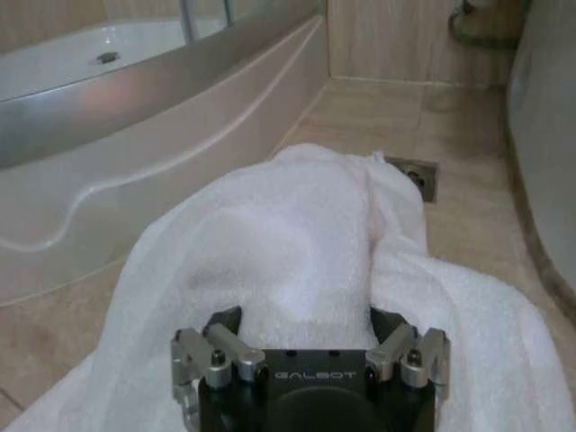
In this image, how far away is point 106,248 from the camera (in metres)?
0.429

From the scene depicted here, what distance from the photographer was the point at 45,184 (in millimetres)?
365

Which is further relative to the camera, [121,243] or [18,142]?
[121,243]

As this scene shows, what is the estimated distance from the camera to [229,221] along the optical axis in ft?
0.822

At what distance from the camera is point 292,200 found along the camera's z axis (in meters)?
0.247

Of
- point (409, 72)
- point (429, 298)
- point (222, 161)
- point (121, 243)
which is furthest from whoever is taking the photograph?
point (409, 72)

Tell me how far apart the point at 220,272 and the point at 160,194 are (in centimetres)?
26.4

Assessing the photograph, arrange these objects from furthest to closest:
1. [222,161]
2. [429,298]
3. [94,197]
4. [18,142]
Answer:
1. [222,161]
2. [94,197]
3. [18,142]
4. [429,298]

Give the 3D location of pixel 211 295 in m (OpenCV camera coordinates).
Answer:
(-0.061, 0.043, 0.220)

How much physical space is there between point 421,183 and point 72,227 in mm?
544

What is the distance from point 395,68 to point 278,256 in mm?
731

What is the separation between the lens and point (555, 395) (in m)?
0.199

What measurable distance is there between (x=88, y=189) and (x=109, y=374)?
25.3 centimetres

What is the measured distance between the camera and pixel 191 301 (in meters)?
0.220

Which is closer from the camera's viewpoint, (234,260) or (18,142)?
(234,260)

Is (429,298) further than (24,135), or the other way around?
(24,135)

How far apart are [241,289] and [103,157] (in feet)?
0.945

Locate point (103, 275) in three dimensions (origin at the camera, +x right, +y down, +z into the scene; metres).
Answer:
(-0.287, 0.063, 0.437)

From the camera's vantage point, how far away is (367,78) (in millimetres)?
841

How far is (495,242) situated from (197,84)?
46.5cm

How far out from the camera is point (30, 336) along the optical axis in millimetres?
382

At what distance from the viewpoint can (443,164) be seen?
1.791ft

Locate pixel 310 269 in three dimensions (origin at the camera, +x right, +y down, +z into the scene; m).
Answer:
(0.012, 0.027, 0.210)
